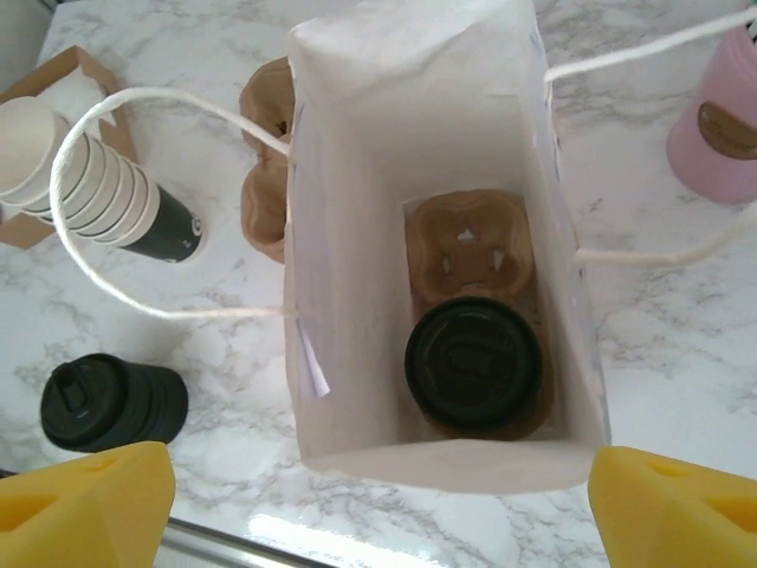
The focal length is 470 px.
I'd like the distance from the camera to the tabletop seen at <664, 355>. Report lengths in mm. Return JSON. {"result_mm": 383}
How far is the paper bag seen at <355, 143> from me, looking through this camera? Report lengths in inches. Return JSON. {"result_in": 12.1}
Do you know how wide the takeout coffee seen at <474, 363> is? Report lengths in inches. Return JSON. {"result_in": 3.4}
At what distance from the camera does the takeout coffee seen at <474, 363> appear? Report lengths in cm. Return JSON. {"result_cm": 29.2}
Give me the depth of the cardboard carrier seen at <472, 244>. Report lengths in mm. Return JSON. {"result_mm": 448}
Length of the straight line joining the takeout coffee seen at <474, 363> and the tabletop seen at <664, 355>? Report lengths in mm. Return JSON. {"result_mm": 199}
